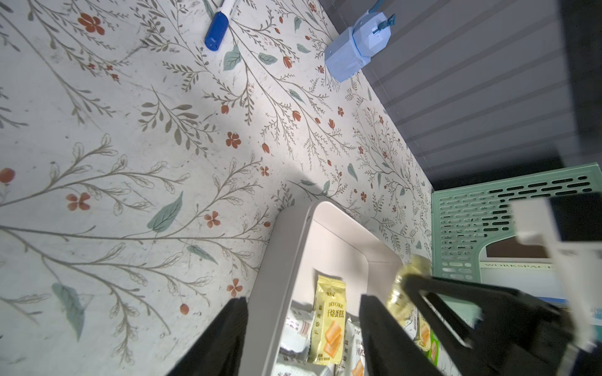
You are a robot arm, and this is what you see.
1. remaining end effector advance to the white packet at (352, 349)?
~77 millimetres
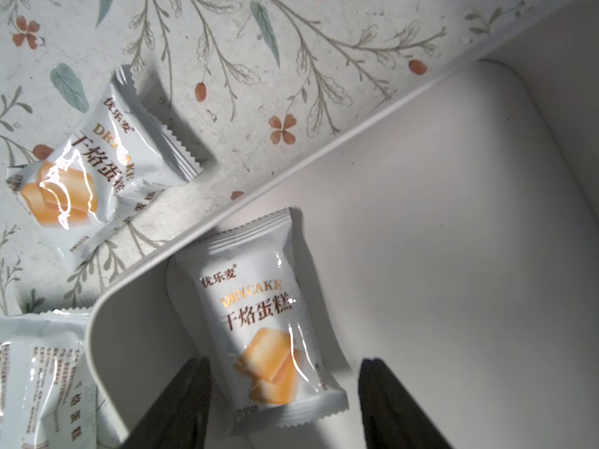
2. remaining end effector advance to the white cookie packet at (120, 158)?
~65 millimetres
